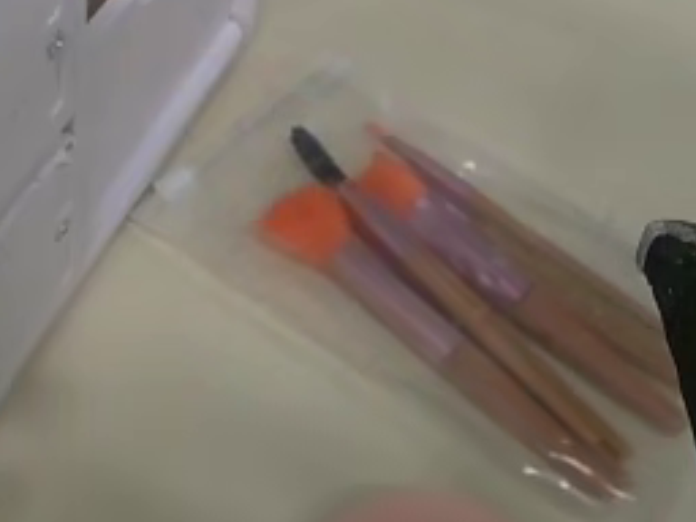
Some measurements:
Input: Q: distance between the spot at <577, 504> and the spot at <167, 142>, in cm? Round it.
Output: 14 cm
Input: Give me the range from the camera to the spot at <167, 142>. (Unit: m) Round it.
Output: 0.29 m
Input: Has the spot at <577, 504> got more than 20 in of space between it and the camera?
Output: no
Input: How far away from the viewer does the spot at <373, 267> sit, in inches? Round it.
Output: 11 in
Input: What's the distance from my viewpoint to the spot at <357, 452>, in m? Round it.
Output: 0.25 m
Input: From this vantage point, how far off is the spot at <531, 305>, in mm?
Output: 279 mm
